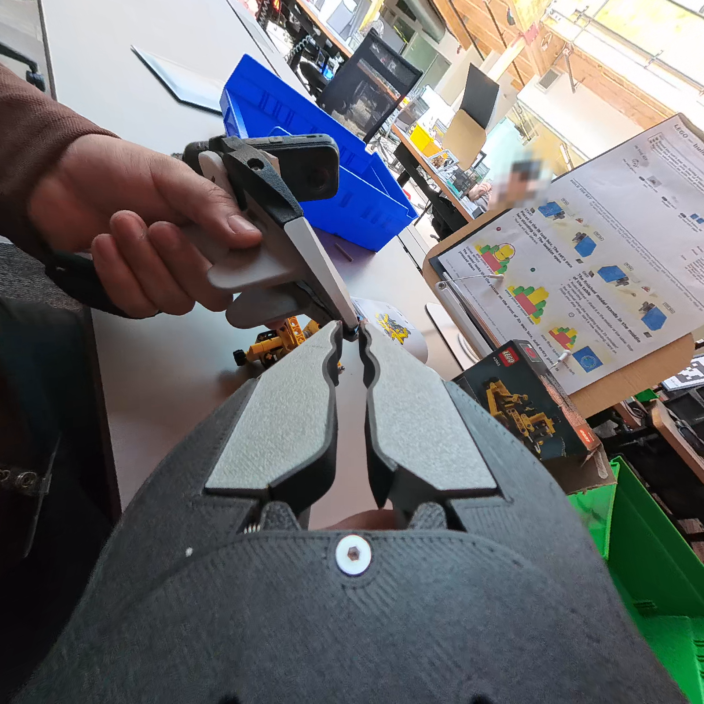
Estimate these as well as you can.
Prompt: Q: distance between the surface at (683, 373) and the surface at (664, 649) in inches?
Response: around 92.3 in

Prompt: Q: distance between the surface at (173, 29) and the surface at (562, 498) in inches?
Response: around 37.6 in

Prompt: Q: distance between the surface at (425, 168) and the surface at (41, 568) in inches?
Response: around 94.2 in

